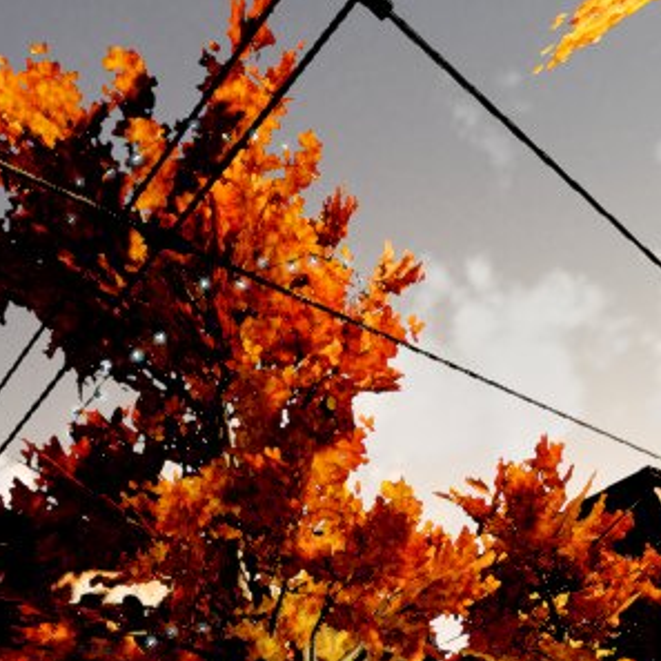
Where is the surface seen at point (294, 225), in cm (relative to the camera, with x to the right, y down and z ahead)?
(-68, -169, 1282)

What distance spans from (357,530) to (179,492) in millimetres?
2362

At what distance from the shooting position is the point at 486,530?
57.4 feet

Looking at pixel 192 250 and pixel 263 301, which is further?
pixel 263 301

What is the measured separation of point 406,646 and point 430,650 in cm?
298

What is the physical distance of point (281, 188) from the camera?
49.7ft

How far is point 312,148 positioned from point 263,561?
29.6 feet

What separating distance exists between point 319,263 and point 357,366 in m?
3.93

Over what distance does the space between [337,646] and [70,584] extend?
6468 mm

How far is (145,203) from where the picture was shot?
39.5 ft

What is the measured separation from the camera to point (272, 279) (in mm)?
11337

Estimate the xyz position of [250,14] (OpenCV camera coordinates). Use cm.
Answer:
(-161, -572, 1479)

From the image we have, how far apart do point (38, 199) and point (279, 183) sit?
15.2 feet

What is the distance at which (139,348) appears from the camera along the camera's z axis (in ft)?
32.9

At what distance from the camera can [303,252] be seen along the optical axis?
1296cm

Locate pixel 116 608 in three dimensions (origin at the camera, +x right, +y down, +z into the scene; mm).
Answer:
(-2766, 3548, 8465)

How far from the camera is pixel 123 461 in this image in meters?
10.4

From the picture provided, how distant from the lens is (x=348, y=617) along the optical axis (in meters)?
8.54

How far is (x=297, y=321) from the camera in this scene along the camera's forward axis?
31.7 feet
